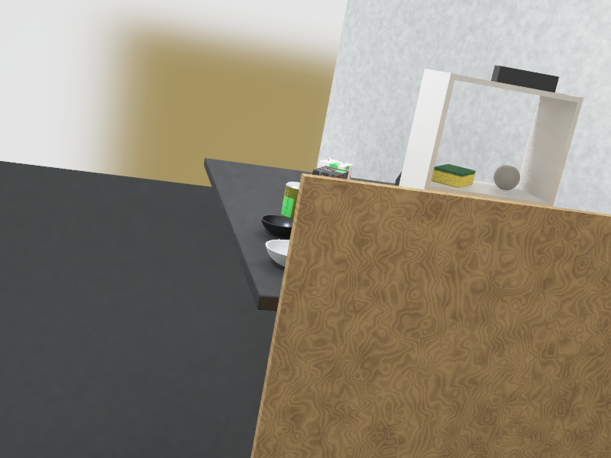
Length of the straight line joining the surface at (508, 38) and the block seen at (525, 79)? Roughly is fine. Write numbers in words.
three hundred eighty-three centimetres
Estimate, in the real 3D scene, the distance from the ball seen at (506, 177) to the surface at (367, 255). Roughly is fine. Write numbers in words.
fifty-four centimetres
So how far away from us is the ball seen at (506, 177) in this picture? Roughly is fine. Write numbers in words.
one hundred forty-four centimetres
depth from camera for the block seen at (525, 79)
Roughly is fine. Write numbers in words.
one hundred thirty-eight centimetres
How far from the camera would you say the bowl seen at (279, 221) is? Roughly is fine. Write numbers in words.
one hundred seventy-two centimetres
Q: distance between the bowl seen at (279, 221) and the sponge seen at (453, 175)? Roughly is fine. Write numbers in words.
fifty-one centimetres
